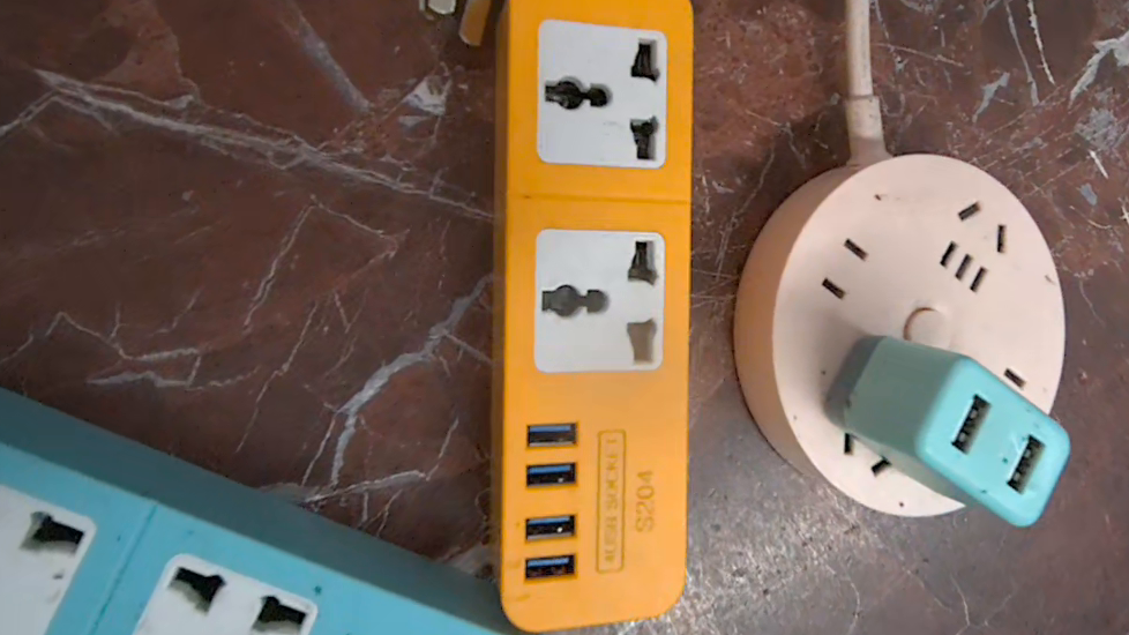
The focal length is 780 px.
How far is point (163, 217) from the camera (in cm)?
19.8
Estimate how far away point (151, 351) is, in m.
0.197
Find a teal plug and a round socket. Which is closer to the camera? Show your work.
Teal plug: at (916, 398), depth ~ 18.3 cm
Round socket: at (909, 249), depth ~ 22.8 cm
Comparison: 18.3 < 22.8
Closer to the camera: teal plug
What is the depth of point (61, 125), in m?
0.192
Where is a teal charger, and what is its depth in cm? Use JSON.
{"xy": [23, 567], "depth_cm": 16.3}
